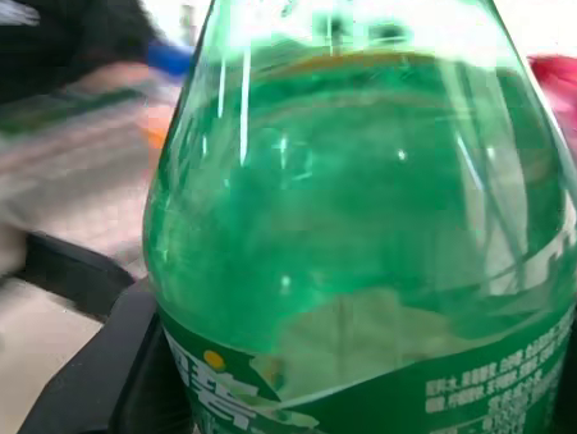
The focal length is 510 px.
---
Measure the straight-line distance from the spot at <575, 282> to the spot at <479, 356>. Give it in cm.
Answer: It's about 1.7 centimeters.
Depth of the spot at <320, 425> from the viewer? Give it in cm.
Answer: Its depth is about 5.5 centimeters.
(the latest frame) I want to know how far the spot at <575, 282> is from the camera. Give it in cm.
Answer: Looks like 5.9 centimeters.
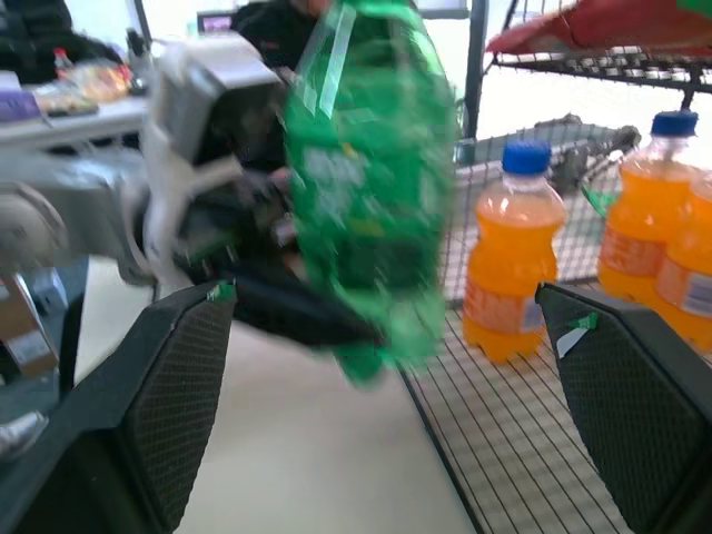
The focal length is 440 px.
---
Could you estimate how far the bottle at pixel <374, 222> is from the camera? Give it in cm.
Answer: It's 15.6 centimeters away.
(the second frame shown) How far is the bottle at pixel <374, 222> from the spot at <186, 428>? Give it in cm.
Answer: Close to 10.1 centimeters.
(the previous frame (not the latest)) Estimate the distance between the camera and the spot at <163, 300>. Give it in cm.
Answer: Somewhere near 6.3 centimeters.
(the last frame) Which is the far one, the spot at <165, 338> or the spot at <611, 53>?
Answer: The spot at <611, 53> is farther.
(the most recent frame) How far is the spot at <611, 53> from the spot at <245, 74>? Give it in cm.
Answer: I'd say 22.2 centimeters.
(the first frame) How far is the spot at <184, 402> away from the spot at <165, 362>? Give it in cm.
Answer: 0.8 centimeters or so.
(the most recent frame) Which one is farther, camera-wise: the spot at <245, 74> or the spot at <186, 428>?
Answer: The spot at <245, 74> is more distant.
